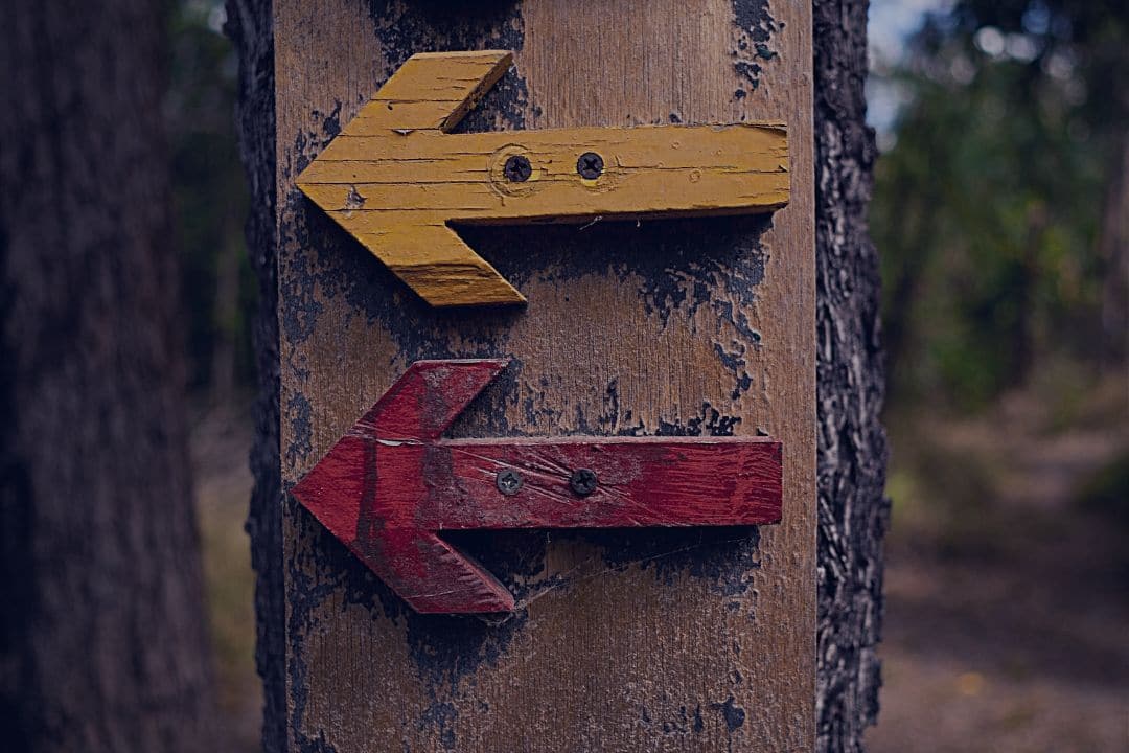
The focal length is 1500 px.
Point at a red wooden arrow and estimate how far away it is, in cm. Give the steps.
Pixel: (512, 485)
Endpoints: (293, 493), (780, 479)
Apparent size = √((780 − 293)² + (493 − 479)²) = 487 px
Actual size ≈ 14.5 cm
Depth = focal length × actual size / apparent size = 1500 × 14.5 / 487 = 44.7 cm
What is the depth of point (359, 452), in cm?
44.8
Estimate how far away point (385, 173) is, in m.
0.448
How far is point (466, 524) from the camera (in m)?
0.445
